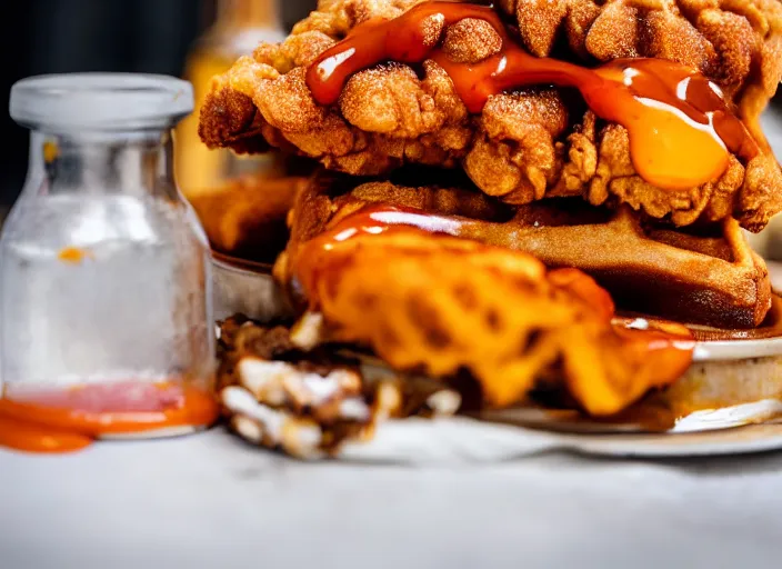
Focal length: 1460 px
Input: Give me the depth of the fried chicken piece @ (481, 317). I need it in cm.
Output: ~32.1 centimetres
Input: At what distance from the camera does the belgian waffle @ (582, 245) appear? I need it in cm.
Output: ~35.9 centimetres
Input: Depth reading at the glass jar neck @ (102, 163)? I need it in cm.
Output: ~33.6 centimetres
Input: Calculate the distance from the spot at pixel (97, 426) to the glass jar neck @ (102, 163). I need it in cm.
Output: ~6.0 centimetres
Input: Judging from the image, how far is the belgian waffle @ (582, 245) from the fried chicken piece @ (481, 317)? I need it in cm.
Output: ~4.9 centimetres
Input: Can you tell how far the spot at pixel (309, 223) is from the camera? I need it in cm.
Output: ~37.1 centimetres
